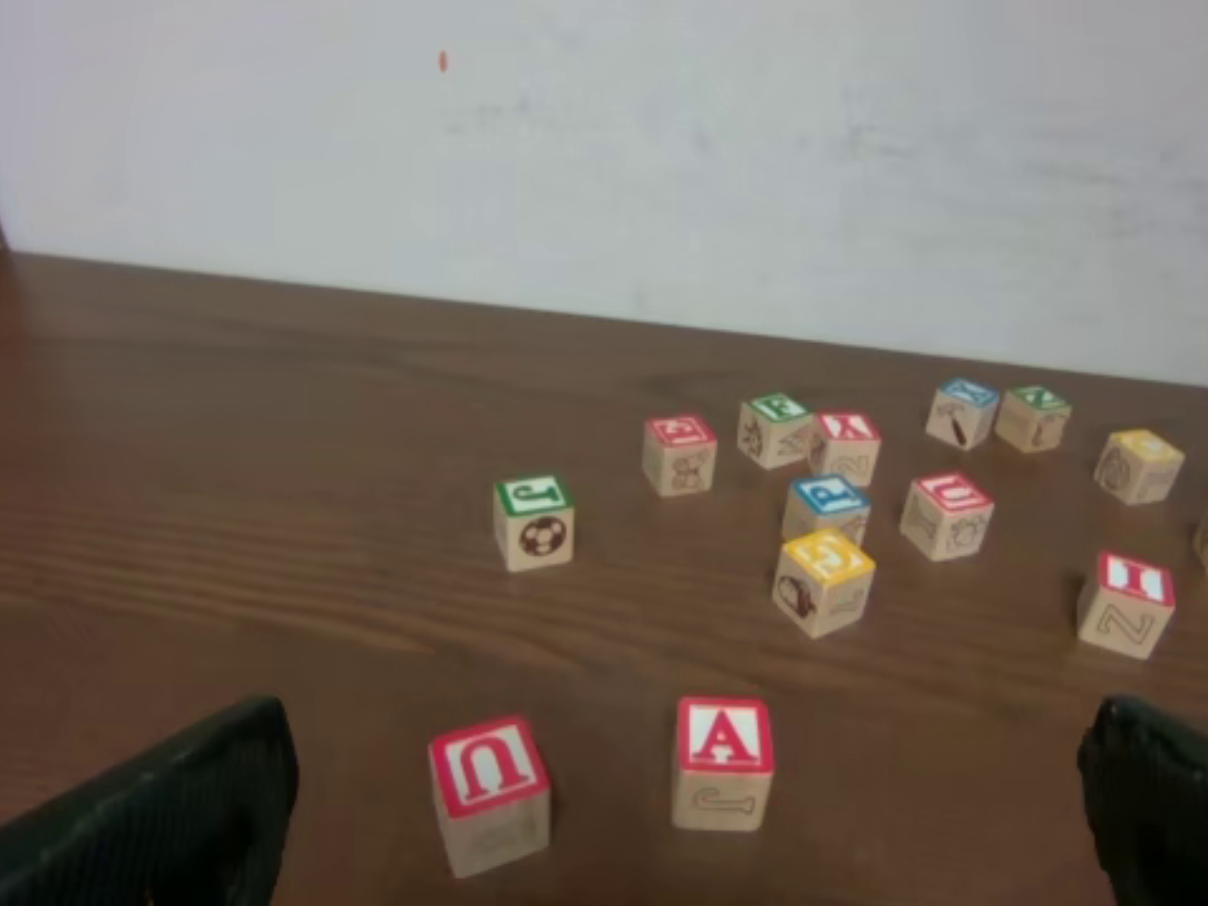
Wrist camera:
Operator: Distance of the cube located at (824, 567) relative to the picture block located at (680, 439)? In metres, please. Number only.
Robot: 0.112
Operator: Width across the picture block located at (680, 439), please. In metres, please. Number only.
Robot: 0.038
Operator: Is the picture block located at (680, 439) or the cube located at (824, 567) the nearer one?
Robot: cube
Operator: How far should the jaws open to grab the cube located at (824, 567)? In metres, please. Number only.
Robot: 0.046
